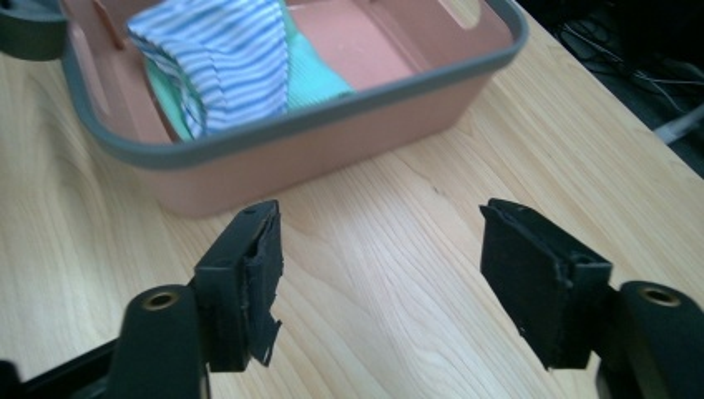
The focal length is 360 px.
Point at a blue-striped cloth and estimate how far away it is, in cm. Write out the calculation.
Pixel: (213, 40)
Opposite edges: (167, 74), (284, 38)
Size in pixels = sqrt((284 - 167)^2 + (74 - 38)^2) = 122 px
Physical size ≈ 8.4 cm
Distance from the camera = focal length * physical size / size in pixels = 360 * 8.4 / 122 = 24.8 cm
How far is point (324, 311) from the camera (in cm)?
22.0
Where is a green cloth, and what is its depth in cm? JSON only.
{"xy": [316, 85], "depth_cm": 25.1}
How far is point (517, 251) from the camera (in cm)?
8.2
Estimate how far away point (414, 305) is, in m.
0.23
